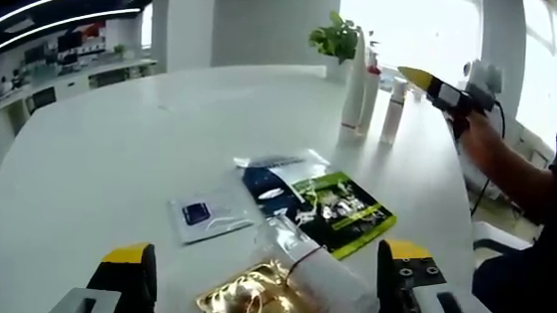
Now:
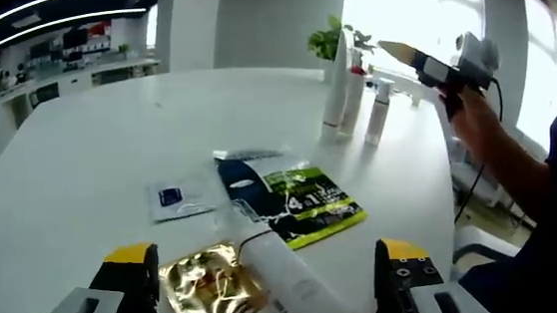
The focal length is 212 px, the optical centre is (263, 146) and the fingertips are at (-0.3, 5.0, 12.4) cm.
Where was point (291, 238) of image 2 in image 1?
[331, 250]
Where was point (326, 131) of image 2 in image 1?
[345, 132]
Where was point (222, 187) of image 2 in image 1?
[250, 200]
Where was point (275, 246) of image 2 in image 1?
[328, 264]
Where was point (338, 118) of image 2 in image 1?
[357, 119]
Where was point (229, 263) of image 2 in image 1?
[273, 284]
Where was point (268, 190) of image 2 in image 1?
[299, 200]
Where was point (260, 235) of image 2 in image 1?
[310, 254]
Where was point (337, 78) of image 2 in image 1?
[355, 80]
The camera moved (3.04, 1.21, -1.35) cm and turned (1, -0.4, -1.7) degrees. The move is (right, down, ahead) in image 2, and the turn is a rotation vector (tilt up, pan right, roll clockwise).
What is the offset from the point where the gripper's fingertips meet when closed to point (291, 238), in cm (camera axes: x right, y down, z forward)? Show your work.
Same point in image 1: (331, 250)
Lens distortion: too large to triangulate
Depth: about 16.2 cm
Right of the camera: about 2.4 cm
Down from the camera: about 7.6 cm
From the fingertips = (right, down, depth) - fingertips = (2.4, 7.6, 16.2) - (-0.3, 5.0, 12.4) = (2.7, 2.6, 3.8) cm
Between the fingers? no
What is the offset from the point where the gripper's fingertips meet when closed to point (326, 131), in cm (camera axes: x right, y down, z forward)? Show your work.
Same point in image 1: (345, 132)
Lens distortion: too large to triangulate
Depth: about 32.9 cm
Right of the camera: about 10.2 cm
Down from the camera: about -2.5 cm
From the fingertips = (right, down, depth) - fingertips = (10.2, -2.5, 32.9) - (-0.3, 5.0, 12.4) = (10.5, -7.5, 20.5) cm
Between the fingers? no
